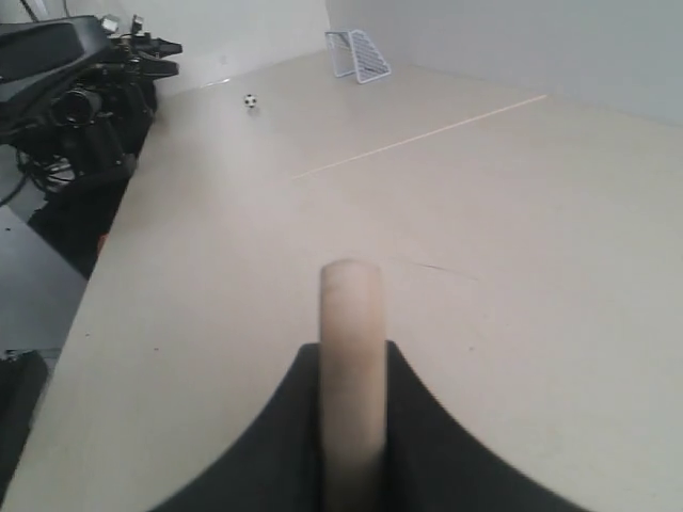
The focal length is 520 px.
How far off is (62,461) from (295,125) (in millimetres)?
824

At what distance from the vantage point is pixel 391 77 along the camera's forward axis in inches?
50.25

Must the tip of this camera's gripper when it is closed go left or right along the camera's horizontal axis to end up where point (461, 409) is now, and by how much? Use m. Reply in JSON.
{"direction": "right", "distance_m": 0.074}

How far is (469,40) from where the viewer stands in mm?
1042

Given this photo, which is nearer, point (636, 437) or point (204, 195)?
point (636, 437)

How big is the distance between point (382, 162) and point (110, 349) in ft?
1.432

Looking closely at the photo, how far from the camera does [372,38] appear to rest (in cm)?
161.5

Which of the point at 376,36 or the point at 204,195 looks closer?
the point at 204,195

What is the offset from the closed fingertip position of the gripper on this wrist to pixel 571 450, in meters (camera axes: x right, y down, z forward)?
(0.122, 0.081, 0.164)

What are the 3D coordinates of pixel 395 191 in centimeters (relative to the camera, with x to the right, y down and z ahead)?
(6.9, -5.5, 65.2)

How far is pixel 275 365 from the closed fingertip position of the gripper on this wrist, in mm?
299

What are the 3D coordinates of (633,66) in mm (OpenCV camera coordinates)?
(365, -210, 660)

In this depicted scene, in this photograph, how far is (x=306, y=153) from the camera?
89.3 centimetres

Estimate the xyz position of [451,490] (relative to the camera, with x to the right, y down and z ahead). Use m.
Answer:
(0.014, 0.032, 0.067)

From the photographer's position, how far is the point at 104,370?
0.459m

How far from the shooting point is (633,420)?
0.955 ft

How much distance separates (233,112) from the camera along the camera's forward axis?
137.5 cm

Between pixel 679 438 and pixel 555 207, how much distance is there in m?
0.283

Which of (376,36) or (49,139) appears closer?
(49,139)

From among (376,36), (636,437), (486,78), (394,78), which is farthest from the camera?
(376,36)

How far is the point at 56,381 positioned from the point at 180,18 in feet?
5.738

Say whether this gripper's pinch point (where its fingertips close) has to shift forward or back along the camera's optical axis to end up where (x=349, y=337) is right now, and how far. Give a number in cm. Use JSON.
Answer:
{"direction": "back", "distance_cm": 3.3}

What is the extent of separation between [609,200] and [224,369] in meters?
0.388

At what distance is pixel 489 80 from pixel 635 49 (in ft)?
1.229

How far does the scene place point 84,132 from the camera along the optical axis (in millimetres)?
1034

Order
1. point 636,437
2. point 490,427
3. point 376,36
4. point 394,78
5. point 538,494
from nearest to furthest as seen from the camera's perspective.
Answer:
point 538,494, point 636,437, point 490,427, point 394,78, point 376,36

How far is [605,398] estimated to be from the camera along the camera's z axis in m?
0.308
